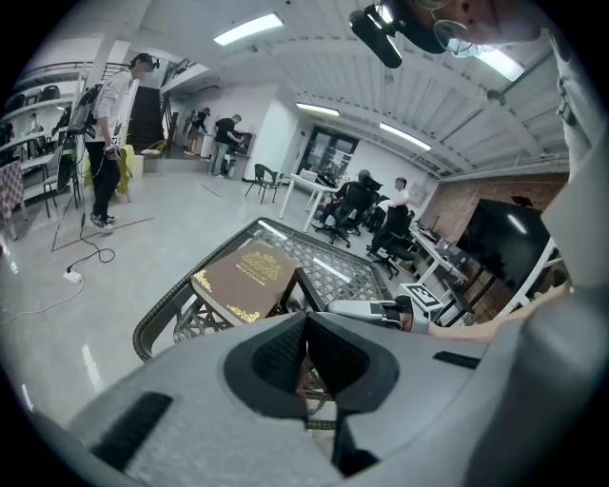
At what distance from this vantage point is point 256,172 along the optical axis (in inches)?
98.12

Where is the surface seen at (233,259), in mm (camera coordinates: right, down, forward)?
(-155, 38, 295)

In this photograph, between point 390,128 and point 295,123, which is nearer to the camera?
point 390,128

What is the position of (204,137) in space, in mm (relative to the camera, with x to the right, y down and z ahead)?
(-3036, -3173, 3251)

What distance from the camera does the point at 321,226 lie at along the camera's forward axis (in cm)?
256.4

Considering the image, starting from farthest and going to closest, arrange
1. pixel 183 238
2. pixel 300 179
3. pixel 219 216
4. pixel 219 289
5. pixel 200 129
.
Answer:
pixel 200 129 > pixel 300 179 > pixel 219 216 > pixel 183 238 > pixel 219 289

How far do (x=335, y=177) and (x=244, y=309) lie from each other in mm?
3391

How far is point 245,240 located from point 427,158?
4898 mm

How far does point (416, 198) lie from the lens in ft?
12.399

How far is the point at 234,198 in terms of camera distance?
7.952 ft

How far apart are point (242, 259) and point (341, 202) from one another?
2.087m

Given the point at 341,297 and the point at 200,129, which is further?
the point at 200,129

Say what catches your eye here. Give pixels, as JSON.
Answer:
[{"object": "cable", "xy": [93, 252]}, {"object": "brick wall", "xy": [459, 204]}]

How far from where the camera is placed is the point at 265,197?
3.098 m

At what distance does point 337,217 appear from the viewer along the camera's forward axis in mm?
2165

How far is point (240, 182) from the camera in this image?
3411 millimetres

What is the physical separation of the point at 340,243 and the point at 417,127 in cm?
317.1

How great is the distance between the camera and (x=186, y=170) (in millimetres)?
2806
